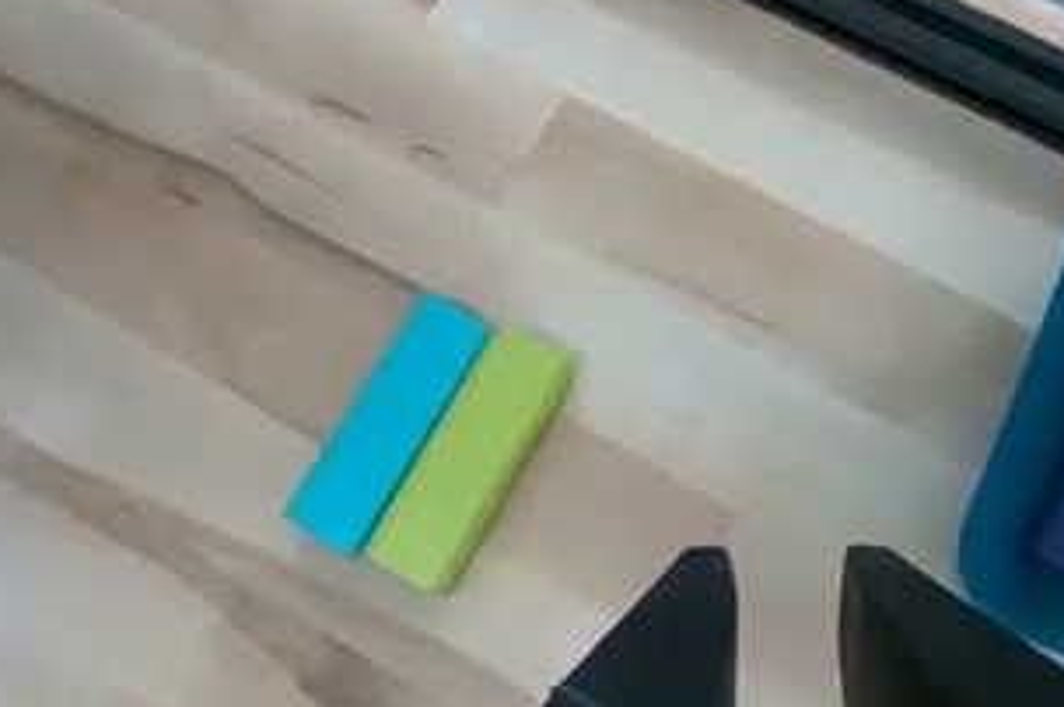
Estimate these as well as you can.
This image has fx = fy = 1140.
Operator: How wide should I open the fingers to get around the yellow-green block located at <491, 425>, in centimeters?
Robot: Around 2.6 cm, I'd say.
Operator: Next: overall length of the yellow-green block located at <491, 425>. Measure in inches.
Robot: I'd say 3.0 in.
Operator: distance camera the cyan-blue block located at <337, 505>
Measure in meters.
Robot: Around 0.320 m.
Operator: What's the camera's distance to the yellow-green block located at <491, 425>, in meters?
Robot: Close to 0.321 m.
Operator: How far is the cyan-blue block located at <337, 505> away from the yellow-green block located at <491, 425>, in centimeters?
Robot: Around 4.9 cm.
